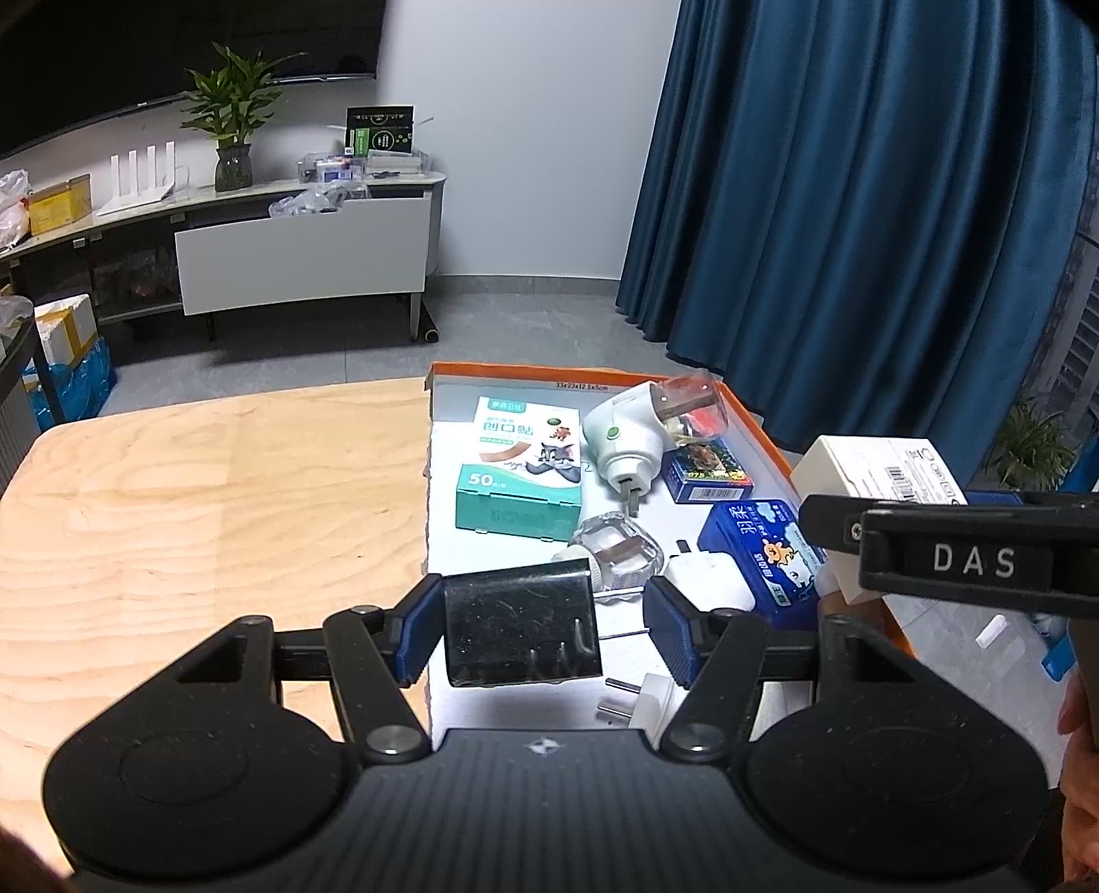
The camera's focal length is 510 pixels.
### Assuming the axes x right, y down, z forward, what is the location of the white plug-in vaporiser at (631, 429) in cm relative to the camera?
(5.2, -2.5, 32.0)

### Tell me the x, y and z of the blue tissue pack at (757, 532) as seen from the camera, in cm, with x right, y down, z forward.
(12.0, 3.6, 27.7)

